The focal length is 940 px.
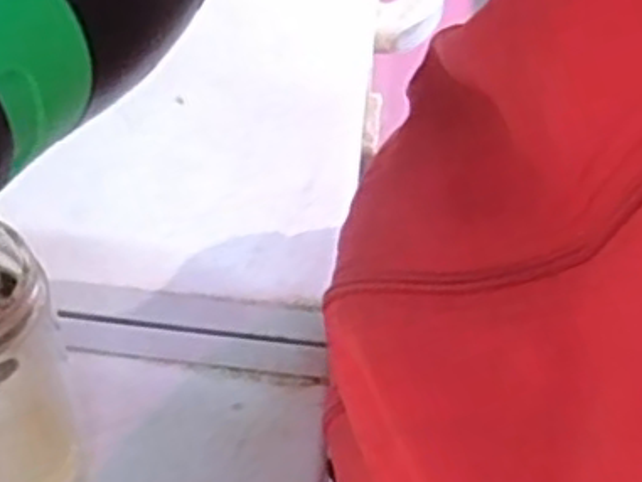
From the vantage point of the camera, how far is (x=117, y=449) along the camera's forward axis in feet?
1.665

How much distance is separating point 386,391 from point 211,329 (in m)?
0.293

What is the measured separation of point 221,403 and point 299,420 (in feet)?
0.146

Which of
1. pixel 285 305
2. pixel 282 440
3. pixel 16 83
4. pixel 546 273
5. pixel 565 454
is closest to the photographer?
pixel 565 454

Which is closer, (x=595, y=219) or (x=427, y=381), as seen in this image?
(x=595, y=219)

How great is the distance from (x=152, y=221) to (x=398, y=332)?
0.337 m

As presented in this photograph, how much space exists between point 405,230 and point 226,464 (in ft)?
0.789

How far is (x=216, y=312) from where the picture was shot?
56.2 centimetres

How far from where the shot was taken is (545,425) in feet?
0.755

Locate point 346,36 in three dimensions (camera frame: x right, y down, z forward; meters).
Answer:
(0.020, -0.163, 0.744)

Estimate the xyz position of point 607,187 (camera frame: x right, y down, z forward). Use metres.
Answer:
(0.067, -0.012, 0.218)

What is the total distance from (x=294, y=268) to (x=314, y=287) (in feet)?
0.062

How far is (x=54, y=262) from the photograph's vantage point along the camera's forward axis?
1.849 ft

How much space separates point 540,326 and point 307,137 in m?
0.416

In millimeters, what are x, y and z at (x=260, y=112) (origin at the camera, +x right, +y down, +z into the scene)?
(-42, -89, 649)

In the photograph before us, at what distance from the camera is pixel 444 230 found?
0.983ft

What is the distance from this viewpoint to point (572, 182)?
23.4 centimetres

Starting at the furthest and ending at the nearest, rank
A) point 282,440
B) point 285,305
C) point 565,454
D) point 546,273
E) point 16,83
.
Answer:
1. point 285,305
2. point 282,440
3. point 16,83
4. point 546,273
5. point 565,454

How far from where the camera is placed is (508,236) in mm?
275

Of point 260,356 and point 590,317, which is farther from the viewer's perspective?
point 260,356

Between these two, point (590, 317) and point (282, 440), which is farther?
point (282, 440)

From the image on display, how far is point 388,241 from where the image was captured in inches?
12.43

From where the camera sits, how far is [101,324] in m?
0.547
